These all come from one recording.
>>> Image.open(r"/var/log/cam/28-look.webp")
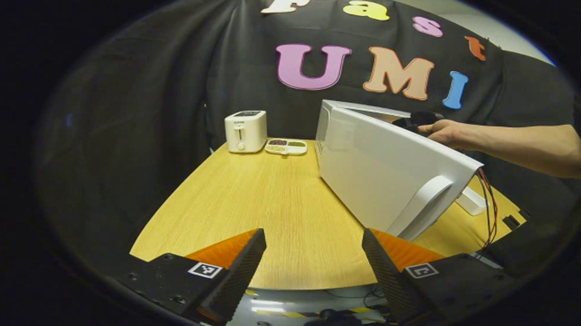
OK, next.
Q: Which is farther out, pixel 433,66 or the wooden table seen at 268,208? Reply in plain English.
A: Probably pixel 433,66.
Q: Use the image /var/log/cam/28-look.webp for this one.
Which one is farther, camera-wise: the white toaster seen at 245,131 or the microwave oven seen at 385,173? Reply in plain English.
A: The white toaster, by depth.
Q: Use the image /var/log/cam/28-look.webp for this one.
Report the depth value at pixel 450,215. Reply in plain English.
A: It's 13 inches away.
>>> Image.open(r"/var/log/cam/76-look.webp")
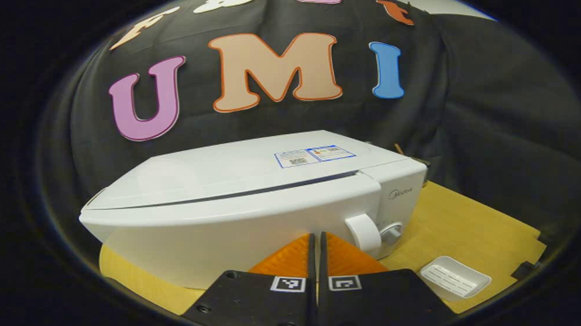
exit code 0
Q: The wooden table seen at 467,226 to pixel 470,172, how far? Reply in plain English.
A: My estimate is 20 inches.
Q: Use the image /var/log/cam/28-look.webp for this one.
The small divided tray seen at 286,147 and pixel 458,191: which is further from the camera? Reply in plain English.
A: That's the small divided tray seen at 286,147.
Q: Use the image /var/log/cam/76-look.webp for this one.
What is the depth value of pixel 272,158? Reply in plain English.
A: 9 inches, roughly.
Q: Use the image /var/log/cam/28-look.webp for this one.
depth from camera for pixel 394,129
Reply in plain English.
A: Maybe 9 inches.
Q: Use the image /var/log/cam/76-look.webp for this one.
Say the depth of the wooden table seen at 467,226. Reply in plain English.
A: Approximately 11 inches.
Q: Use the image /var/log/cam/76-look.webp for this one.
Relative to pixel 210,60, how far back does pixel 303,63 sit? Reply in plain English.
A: About 2 inches.
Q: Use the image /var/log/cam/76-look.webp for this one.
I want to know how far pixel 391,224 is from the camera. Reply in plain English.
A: Maybe 7 inches.
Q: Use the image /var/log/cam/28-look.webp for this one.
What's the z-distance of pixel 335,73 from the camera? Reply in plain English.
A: The camera is 27 inches from pixel 335,73.
